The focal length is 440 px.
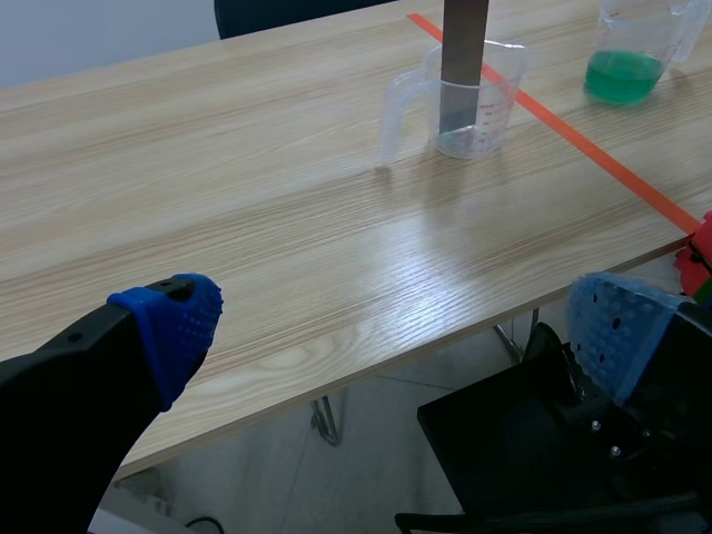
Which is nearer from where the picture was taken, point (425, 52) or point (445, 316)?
point (445, 316)

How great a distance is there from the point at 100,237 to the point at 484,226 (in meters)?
0.348

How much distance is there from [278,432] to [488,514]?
0.670 metres

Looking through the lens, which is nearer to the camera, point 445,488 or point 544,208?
point 544,208

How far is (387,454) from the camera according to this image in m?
0.976

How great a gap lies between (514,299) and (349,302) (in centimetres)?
12.6

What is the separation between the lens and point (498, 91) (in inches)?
14.71

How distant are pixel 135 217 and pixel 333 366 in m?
0.253

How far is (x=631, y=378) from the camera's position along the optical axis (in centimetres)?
9.4

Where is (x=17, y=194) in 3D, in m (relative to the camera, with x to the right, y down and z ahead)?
(-0.353, -0.085, 0.446)

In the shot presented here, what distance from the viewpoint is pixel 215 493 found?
3.099 ft

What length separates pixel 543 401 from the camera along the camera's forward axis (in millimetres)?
518

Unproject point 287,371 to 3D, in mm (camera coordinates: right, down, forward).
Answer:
(-50, 67, 306)

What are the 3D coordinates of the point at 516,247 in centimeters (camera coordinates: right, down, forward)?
(13.2, -2.4, 36.7)

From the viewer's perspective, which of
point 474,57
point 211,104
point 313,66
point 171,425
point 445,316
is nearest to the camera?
point 171,425

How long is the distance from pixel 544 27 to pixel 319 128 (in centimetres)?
39.2

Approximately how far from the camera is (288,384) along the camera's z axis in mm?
300

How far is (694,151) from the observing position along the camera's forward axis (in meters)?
0.432

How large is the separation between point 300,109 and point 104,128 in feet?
0.777

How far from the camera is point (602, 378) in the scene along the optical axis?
102 mm

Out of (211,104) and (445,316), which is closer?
(445,316)

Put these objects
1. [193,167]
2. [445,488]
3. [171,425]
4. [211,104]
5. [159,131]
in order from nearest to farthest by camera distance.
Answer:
[171,425], [193,167], [159,131], [211,104], [445,488]

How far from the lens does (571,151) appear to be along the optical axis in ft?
1.452
